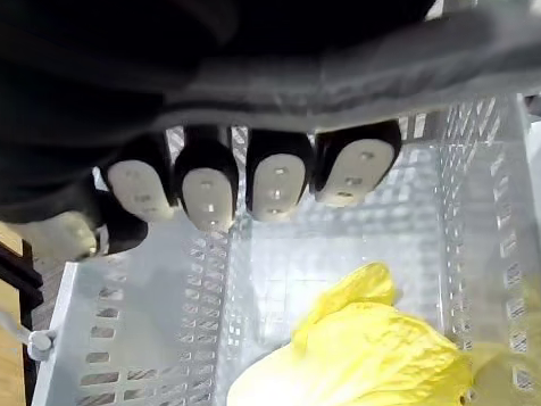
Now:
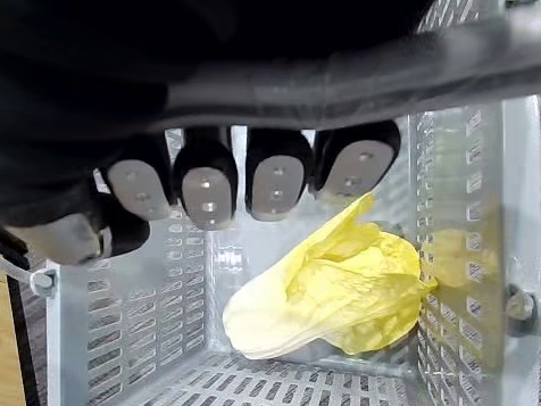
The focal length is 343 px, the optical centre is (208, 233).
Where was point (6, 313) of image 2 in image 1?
[16, 352]
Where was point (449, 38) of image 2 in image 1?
on the gripper
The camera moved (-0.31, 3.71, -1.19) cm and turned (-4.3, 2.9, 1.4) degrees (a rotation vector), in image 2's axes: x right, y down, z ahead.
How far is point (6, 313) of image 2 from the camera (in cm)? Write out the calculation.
Same point in image 1: (16, 352)
Lens distortion: small
Corrected for the turn = (16, 352) rotated by (4.3, -2.9, -1.4) degrees = (0, 332)
Disparity in y = 332 - 313 = 19 px
Pixels from centre = 332 - 233 = 99 px
Depth = (focal length * move down - pixels from centre * move ahead) / disparity = (343 * 3.71 - 99 * (-1.19)) / 19 = (1272.53 - (-117.81)) / 19 = 1390.34 / 19 = 73.2 cm
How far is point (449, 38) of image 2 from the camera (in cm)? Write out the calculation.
Same point in image 1: it moves with the camera, so can't triangulate
Depth ≈ 5.1 cm
